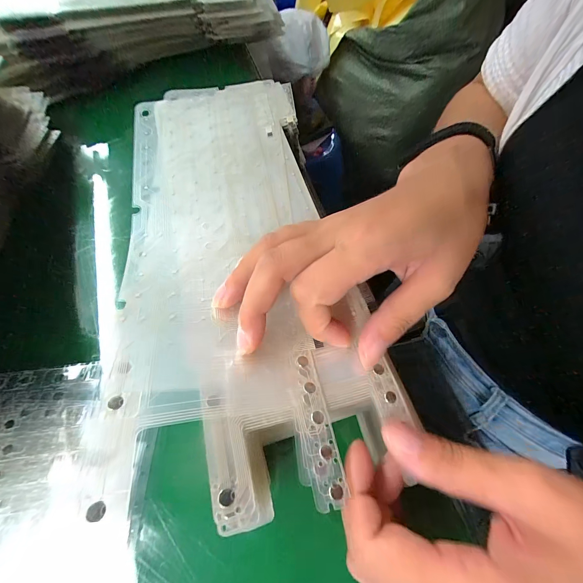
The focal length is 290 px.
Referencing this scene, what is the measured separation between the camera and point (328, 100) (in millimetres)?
842

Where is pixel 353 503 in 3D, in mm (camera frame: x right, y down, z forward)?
(24, 83, 110)

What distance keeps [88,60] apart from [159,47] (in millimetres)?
76

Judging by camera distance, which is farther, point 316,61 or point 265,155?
point 316,61

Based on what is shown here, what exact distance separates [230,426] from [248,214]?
14.0cm

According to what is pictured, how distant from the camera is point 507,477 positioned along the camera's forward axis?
106 mm

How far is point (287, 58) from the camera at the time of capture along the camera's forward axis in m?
0.569

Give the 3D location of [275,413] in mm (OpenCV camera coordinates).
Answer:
(-7, 55, 127)

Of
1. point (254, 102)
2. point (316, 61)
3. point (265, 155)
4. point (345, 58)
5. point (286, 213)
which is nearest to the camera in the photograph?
point (286, 213)

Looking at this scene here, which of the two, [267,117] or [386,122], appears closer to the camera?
[267,117]

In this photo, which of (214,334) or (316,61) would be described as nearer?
(214,334)

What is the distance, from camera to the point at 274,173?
222mm

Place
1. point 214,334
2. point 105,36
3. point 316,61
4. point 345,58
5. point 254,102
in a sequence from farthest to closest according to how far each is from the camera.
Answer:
point 345,58, point 316,61, point 105,36, point 254,102, point 214,334

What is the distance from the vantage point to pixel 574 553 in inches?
3.56

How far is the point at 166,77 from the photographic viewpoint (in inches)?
14.07

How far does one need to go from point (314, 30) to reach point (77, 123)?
1.694 ft

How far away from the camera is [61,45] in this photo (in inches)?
11.13

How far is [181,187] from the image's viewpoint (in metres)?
0.214

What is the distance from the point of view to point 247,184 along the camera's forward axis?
0.216 meters

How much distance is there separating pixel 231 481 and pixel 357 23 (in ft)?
3.284

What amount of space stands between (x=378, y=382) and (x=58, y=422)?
18.9 centimetres

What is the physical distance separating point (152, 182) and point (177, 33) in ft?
0.756

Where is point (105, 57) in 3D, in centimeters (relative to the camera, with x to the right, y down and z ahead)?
(-20.0, -25.1, 31.1)
